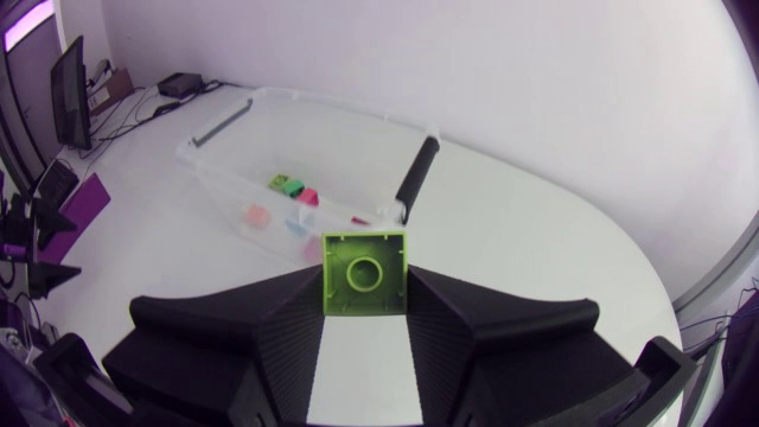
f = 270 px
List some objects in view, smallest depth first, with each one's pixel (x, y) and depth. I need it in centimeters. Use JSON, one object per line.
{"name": "pink block", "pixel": [255, 215], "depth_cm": 29.5}
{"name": "pink block", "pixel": [312, 252], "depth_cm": 30.5}
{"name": "pink block", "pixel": [308, 196], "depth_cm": 41.3}
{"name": "clear plastic bin", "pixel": [273, 169], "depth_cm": 48.5}
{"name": "black box", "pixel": [176, 85], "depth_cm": 74.9}

